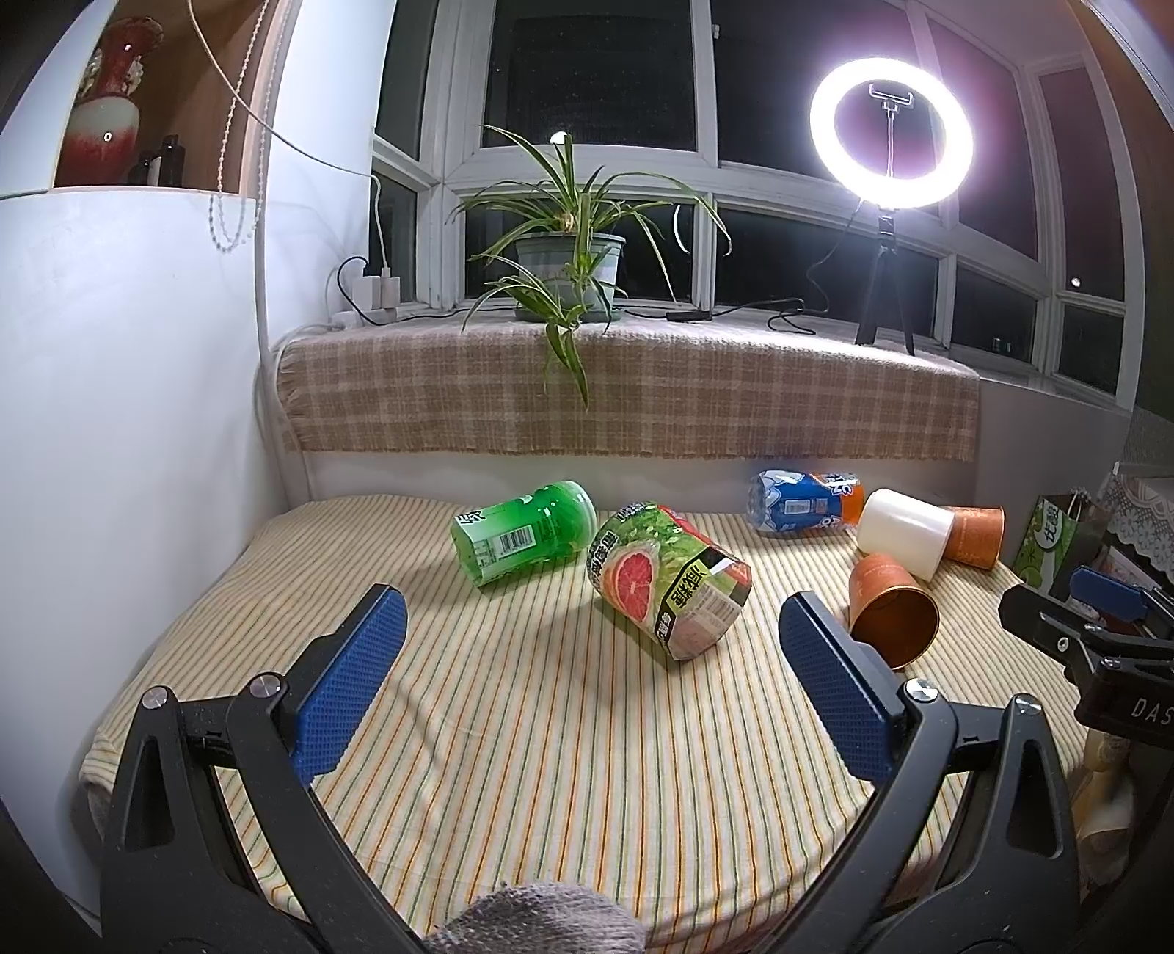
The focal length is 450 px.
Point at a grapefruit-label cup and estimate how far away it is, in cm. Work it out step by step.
Location: (668, 579)
Edge pixels: (629, 620), (702, 534)
Size in pixels = sqrt((702 - 629)^2 + (620 - 534)^2) = 113 px
Real size: about 7.6 cm
Depth = focal length * real size / size in pixels = 450 * 7.6 / 113 = 30.3 cm
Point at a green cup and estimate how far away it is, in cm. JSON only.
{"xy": [525, 531], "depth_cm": 36.8}
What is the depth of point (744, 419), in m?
0.481
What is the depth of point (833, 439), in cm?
49.1
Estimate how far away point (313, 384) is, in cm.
46.2
